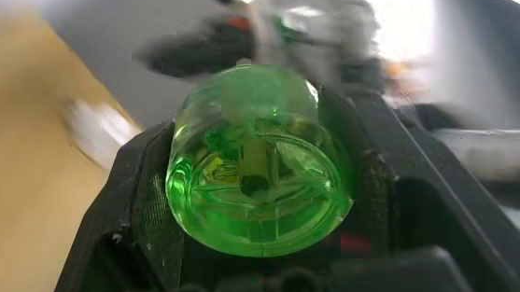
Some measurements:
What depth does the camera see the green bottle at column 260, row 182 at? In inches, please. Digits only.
3.5
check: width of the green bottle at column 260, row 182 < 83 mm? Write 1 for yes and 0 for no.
1
